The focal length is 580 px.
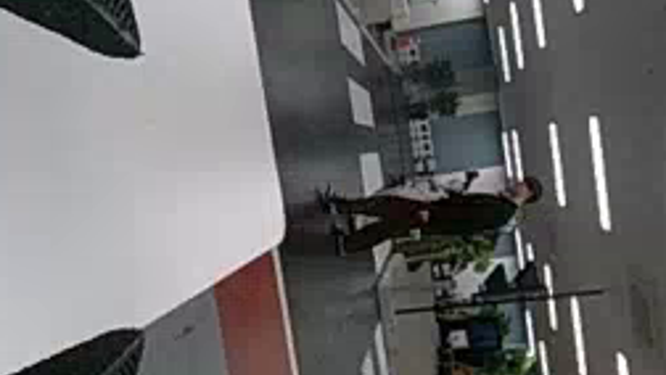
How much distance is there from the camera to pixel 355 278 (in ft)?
18.239

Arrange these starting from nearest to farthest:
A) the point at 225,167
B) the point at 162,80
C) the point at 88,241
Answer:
the point at 88,241, the point at 162,80, the point at 225,167

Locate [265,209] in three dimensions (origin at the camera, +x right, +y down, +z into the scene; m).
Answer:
(-0.079, 0.027, 0.690)

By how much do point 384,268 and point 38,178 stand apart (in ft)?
23.507

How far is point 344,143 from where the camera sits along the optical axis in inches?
233.81

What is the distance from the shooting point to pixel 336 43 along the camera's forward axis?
646.9 centimetres

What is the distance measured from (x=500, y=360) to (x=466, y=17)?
21.697 ft

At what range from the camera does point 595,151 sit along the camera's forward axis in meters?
6.094

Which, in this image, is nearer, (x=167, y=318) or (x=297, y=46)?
(x=167, y=318)

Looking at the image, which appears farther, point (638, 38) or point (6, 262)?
point (638, 38)

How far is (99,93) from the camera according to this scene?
40.0cm

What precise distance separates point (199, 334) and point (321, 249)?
212.0 centimetres

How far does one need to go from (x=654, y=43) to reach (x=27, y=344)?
4816mm

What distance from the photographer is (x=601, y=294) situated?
680.4cm

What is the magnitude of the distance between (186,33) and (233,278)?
2.232m

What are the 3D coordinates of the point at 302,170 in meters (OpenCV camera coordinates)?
(-0.213, -0.124, 4.182)

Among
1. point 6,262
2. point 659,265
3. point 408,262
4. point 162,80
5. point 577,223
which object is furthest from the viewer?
point 408,262

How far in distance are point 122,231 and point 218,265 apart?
0.488ft

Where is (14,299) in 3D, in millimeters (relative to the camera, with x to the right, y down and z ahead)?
(-164, 58, 304)

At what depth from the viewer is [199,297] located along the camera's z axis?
2338 millimetres

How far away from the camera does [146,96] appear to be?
46.3cm

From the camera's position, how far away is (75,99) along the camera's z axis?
37.7cm
